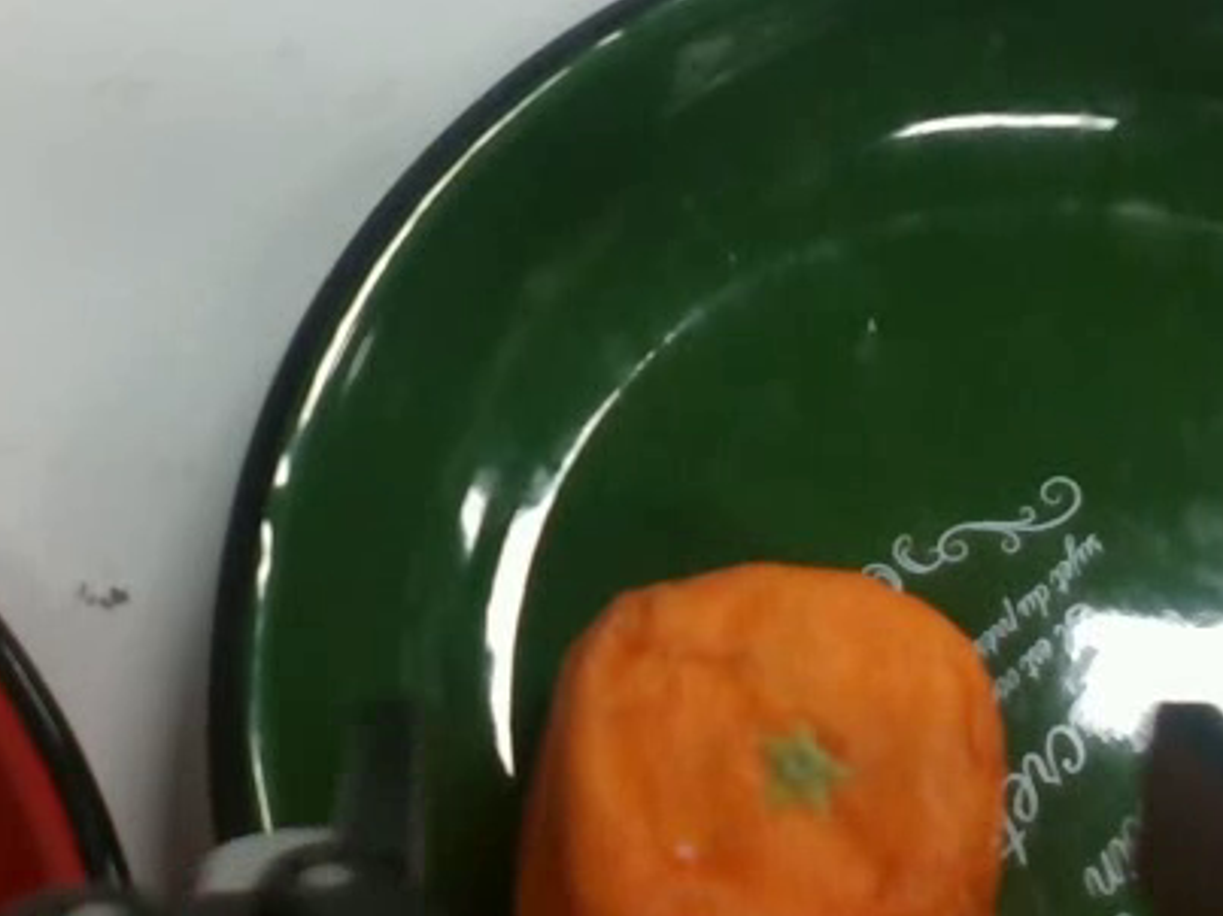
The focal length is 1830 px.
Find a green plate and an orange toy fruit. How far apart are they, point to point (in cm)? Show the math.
Green plate: at (963, 244), depth ≈ 26.7 cm
Orange toy fruit: at (760, 835), depth ≈ 19.7 cm
Gap in the image plane ≈ 8.1 cm
Depth gap = 26.7 − 19.7 = 7.0 cm
Distance = √(gap in the image plane² + depth gap²) = √(8.1² + 7.0²) = 10.7 cm
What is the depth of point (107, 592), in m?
0.257
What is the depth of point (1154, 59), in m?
0.264
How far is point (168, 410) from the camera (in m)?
0.267
